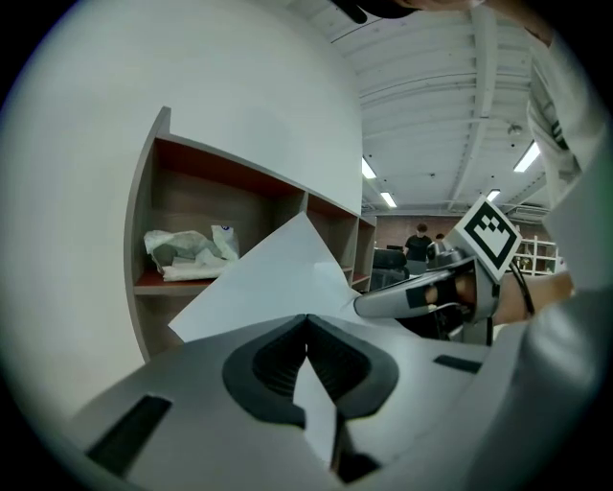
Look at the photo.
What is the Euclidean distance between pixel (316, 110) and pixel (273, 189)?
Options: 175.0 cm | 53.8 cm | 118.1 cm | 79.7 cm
53.8 cm
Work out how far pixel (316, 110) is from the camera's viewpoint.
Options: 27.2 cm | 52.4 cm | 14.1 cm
52.4 cm
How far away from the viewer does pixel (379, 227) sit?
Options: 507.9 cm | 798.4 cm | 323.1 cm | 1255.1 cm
507.9 cm
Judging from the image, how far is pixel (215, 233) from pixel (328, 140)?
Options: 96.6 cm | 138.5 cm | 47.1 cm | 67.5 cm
67.5 cm
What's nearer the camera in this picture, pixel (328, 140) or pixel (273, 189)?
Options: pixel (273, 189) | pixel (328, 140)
pixel (273, 189)
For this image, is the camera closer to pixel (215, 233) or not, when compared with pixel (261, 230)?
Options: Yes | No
Yes
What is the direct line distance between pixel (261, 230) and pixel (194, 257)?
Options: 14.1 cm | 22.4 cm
22.4 cm
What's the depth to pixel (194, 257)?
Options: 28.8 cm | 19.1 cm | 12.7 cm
19.1 cm
